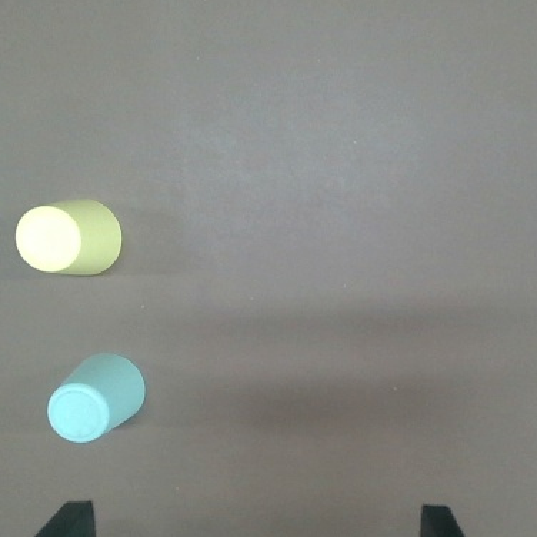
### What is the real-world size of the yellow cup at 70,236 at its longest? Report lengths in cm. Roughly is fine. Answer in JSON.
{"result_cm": 10}

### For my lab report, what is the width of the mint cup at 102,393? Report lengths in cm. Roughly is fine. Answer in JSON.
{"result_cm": 7}

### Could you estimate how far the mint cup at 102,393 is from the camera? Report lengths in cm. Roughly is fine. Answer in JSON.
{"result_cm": 50}

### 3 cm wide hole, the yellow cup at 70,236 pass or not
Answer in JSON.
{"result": false}

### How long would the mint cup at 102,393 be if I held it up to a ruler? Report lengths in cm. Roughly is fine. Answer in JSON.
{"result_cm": 10}

